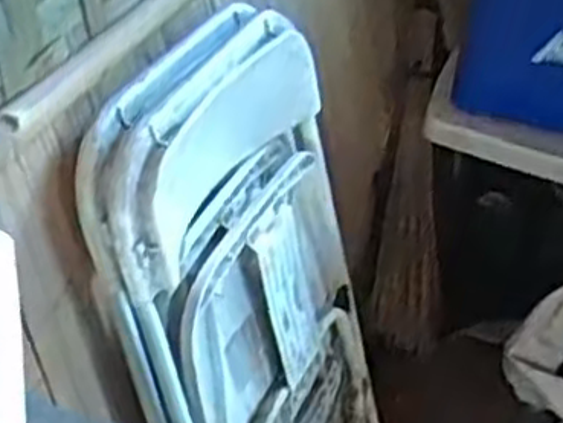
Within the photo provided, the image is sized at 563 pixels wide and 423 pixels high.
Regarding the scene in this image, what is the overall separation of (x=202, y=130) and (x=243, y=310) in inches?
9.31

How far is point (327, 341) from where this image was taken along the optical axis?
1.310 m

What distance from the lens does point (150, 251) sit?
933mm

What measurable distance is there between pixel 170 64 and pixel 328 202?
384 millimetres

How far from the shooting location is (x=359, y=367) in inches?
58.43

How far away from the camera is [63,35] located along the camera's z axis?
97.9 centimetres

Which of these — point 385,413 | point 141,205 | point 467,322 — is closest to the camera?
point 141,205

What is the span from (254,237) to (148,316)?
0.560 ft

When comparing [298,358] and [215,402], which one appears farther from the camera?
[298,358]

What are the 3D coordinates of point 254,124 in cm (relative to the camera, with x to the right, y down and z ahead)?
(-3.4, -10.7, 124.3)

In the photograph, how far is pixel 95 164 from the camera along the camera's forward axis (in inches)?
36.59

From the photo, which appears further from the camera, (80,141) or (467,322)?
(467,322)

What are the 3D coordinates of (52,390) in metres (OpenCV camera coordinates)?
(-0.217, 0.170, 0.937)

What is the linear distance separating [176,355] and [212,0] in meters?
0.463

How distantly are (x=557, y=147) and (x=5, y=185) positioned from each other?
3.215ft

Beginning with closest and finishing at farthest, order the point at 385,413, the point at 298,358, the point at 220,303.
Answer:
the point at 220,303, the point at 298,358, the point at 385,413

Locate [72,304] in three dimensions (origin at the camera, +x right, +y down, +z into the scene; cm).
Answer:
(-20.1, 9.0, 95.6)

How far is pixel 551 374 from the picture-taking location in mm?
1639

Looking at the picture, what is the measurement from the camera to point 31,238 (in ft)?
2.978

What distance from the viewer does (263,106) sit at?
3.990 ft

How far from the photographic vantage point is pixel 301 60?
3.881ft

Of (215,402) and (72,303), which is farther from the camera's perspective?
(215,402)

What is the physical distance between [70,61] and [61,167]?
11.2 centimetres
